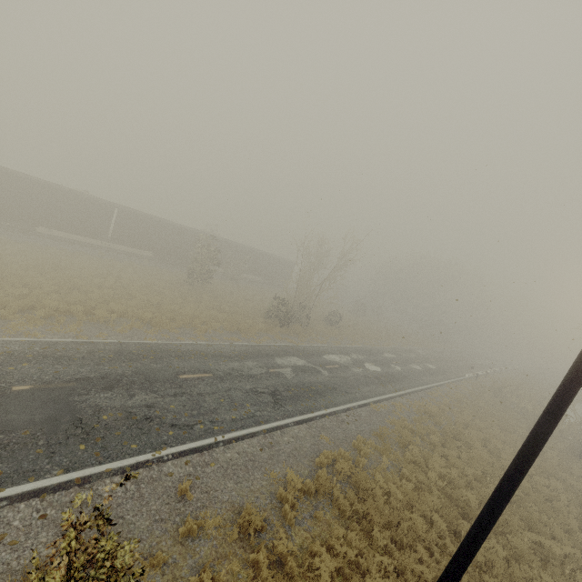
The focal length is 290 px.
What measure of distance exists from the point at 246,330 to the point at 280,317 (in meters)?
6.01

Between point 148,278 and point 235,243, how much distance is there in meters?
15.3

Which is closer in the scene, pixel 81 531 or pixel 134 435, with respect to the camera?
pixel 81 531

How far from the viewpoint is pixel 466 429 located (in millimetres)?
16953

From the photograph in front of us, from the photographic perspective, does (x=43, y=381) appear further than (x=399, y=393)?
No

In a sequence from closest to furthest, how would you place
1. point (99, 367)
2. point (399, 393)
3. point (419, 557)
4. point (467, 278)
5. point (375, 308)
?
point (419, 557) < point (99, 367) < point (399, 393) < point (375, 308) < point (467, 278)

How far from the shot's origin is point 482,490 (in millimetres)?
11750

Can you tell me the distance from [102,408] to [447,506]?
1201cm

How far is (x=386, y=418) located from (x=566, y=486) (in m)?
9.13

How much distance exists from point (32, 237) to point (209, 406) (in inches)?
1025

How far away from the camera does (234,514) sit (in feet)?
24.1

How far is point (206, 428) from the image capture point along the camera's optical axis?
9.75 meters

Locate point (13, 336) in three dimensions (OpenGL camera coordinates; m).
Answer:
(-10.89, -1.76, -11.41)

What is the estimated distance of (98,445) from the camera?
25.2 feet

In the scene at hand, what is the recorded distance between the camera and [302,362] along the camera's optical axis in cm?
1872

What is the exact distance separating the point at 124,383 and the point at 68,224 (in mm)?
23711

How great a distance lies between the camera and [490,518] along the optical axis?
5.52 metres

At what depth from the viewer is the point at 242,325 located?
2155cm

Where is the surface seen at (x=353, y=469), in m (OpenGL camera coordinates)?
(2.13, -6.10, -9.94)

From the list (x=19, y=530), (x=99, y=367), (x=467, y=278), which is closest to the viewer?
(x=19, y=530)

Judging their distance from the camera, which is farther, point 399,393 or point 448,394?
point 448,394
